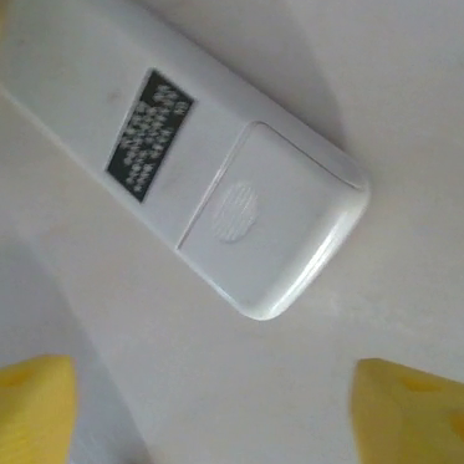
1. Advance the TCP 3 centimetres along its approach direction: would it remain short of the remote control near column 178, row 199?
yes
